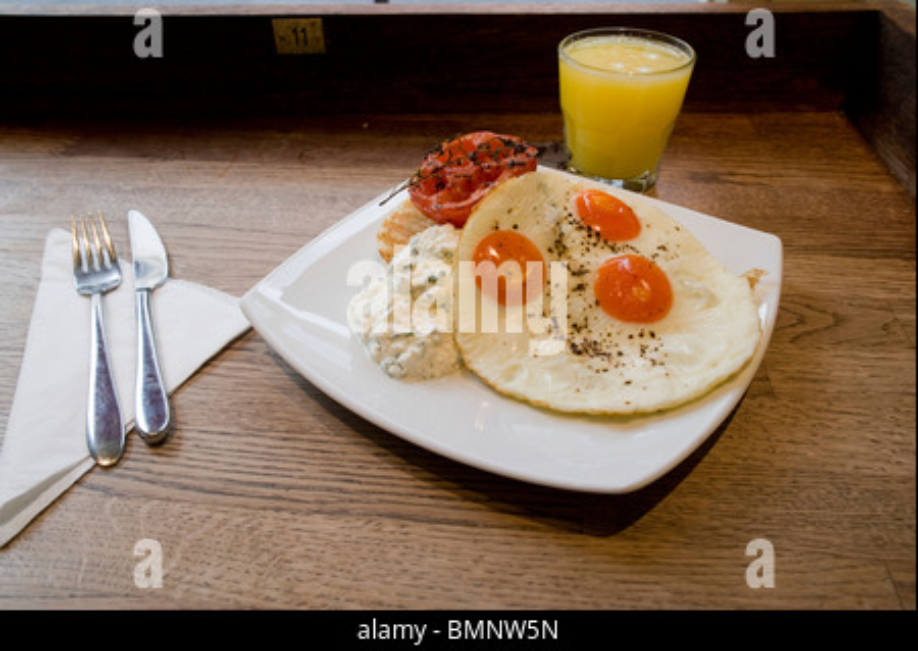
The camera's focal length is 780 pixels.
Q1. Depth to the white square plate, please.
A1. 0.407 metres

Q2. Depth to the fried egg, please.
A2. 0.454 metres

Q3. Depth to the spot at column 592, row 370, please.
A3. 0.420 metres

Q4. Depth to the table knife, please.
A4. 0.461 metres

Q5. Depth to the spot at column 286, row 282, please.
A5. 0.469 metres

